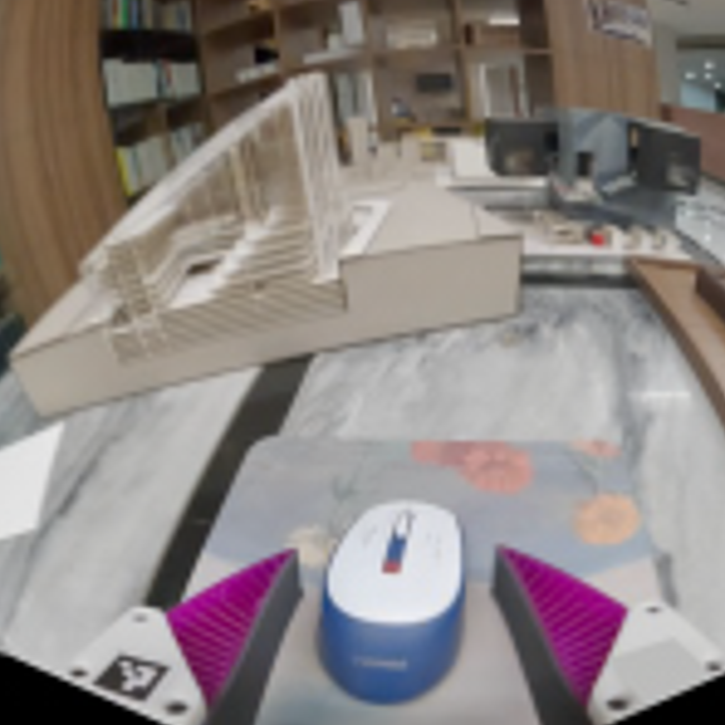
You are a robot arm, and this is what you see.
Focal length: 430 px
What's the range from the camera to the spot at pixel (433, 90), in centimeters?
560.5 centimeters

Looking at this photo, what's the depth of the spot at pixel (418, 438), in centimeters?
29.2 centimeters

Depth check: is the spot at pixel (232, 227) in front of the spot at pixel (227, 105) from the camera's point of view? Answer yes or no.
Yes

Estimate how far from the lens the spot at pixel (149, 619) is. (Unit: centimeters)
9.0 centimeters

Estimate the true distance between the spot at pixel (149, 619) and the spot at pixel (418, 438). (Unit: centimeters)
22.5 centimeters

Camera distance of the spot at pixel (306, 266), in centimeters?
36.8 centimeters

